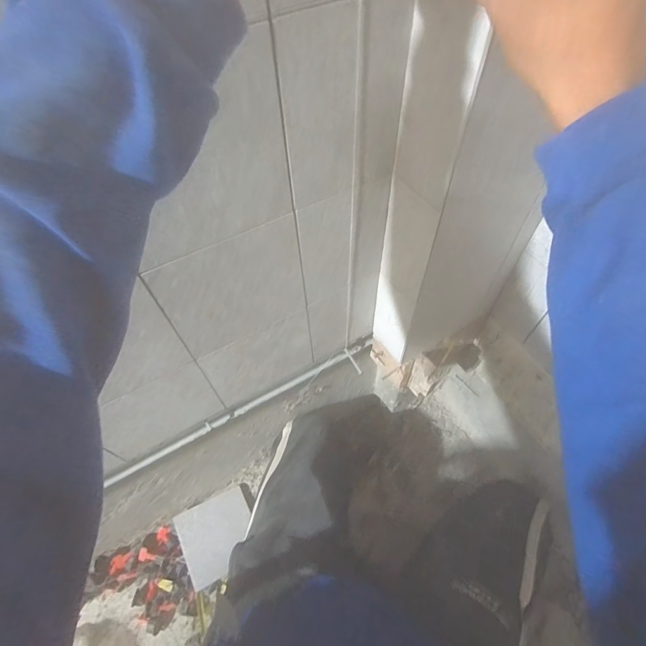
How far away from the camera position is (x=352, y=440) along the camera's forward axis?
2.858 ft

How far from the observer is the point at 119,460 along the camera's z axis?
0.50m

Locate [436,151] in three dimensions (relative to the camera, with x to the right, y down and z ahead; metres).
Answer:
(0.095, -0.143, 0.316)

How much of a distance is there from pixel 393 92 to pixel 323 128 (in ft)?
0.23

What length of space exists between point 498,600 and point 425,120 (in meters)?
0.60

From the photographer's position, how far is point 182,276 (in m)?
0.34

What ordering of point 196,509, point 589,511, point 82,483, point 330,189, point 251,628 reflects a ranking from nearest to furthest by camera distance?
point 82,483, point 589,511, point 330,189, point 251,628, point 196,509

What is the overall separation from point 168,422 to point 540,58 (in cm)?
51.4

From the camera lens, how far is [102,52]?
13.2 centimetres

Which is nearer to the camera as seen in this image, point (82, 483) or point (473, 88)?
point (82, 483)

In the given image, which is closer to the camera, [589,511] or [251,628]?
[589,511]

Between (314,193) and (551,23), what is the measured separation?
0.21 metres

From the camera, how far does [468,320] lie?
0.61 m

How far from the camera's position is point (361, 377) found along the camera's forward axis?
0.82 meters

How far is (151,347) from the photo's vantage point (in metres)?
0.38

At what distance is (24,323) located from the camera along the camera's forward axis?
14.9 cm

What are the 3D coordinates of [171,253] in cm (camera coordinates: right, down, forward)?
(-12.5, -5.8, 31.5)

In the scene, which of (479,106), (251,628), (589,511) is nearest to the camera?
(589,511)

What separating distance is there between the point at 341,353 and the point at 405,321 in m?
0.16

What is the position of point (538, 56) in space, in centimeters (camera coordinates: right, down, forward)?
(10.4, -13.0, 18.4)

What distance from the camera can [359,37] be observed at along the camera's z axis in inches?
10.55

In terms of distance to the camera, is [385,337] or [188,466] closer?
[385,337]

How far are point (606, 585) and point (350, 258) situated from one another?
0.35 metres
